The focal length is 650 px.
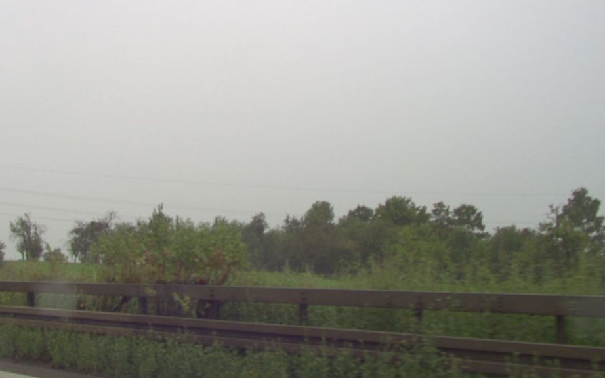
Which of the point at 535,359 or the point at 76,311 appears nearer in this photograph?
the point at 535,359

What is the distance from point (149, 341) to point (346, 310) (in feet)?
8.60

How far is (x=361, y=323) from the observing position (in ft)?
24.3

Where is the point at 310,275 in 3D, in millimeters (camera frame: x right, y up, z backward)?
(103, -1186, -9321)

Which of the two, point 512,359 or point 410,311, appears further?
point 410,311

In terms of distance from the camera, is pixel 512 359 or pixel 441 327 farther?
pixel 441 327

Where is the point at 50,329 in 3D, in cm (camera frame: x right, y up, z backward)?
(-378, -204, -930)

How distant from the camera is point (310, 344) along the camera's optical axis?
23.4ft

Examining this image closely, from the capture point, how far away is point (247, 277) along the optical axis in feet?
30.4

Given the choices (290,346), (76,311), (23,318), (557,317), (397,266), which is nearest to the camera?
(557,317)

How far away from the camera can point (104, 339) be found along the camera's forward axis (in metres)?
8.78

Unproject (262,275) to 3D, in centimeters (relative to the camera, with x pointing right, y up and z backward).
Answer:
(-55, -115, -894)

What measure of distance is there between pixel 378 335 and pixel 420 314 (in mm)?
870

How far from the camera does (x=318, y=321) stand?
7749 millimetres

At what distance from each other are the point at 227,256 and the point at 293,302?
1455mm

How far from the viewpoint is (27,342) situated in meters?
9.23

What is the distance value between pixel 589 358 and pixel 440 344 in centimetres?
117

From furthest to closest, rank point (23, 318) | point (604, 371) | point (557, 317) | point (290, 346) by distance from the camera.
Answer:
point (23, 318) > point (290, 346) > point (557, 317) > point (604, 371)

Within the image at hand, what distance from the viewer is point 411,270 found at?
753 centimetres

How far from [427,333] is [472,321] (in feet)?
1.37

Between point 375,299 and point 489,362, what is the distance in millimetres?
1314

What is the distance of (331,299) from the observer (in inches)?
287

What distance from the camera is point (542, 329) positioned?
6.84m
